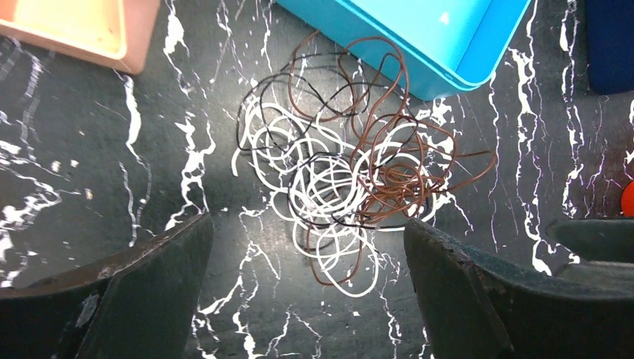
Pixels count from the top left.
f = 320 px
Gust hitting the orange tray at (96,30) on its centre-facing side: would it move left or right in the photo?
Left.
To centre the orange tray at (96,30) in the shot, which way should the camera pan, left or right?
Left.
